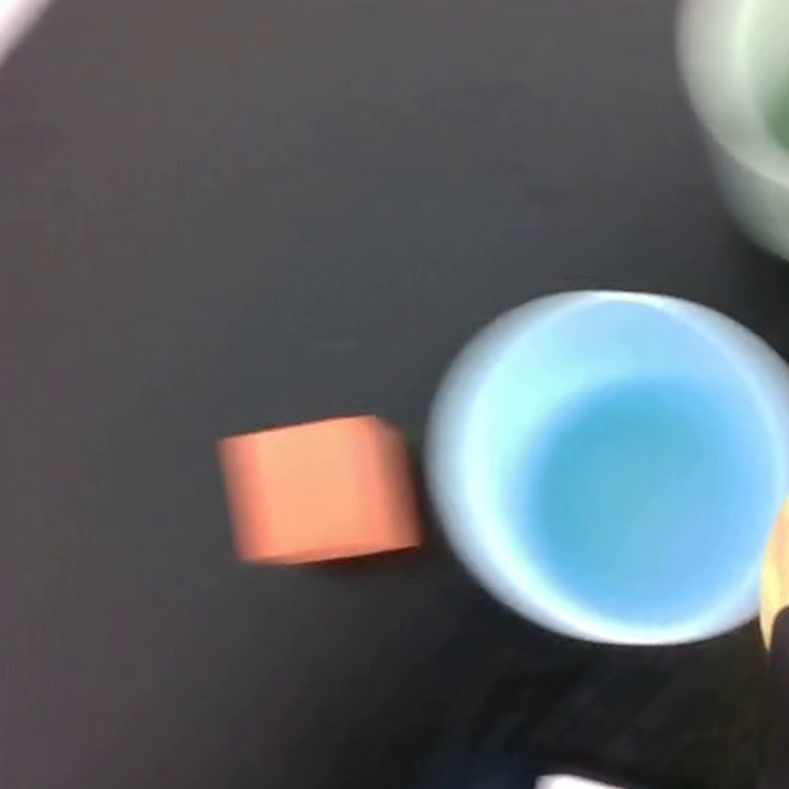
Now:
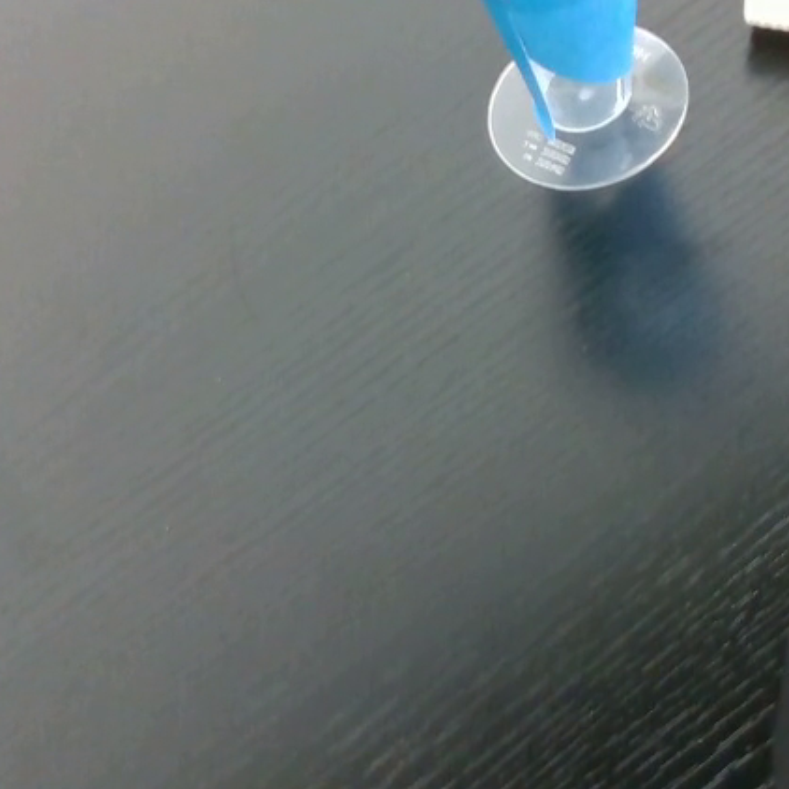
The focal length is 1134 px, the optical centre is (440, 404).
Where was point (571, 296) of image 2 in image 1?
out of view
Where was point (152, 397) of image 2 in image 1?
out of view
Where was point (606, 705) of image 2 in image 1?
out of view
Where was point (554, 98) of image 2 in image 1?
out of view
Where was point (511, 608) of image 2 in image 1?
out of view
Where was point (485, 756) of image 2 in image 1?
out of view
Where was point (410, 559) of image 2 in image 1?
out of view
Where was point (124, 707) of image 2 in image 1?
out of view
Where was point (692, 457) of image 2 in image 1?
out of view
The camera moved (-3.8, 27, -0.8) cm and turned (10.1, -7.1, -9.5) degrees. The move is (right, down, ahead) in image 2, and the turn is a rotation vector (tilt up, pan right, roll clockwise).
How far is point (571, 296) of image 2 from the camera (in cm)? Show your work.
In image 1: out of view, so can't triangulate
Depth: about 28.6 cm
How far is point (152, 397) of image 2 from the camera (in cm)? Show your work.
In image 1: out of view, so can't triangulate
Depth: about 30.6 cm
